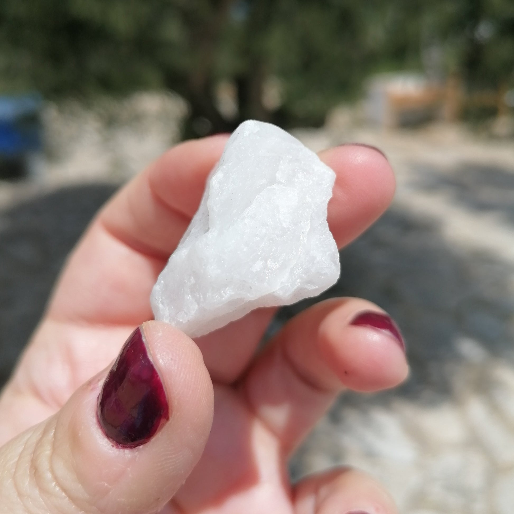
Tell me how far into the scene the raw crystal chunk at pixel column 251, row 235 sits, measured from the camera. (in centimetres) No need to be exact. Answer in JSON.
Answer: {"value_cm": 12}
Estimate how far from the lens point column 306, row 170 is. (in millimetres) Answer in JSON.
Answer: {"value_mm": 126}
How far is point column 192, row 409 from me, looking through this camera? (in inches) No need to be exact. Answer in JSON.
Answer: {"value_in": 4}
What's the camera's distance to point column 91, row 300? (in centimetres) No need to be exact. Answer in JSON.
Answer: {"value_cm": 15}
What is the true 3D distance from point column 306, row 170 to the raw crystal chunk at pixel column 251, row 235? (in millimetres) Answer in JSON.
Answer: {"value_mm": 16}
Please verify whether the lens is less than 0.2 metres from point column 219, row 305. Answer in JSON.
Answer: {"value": true}
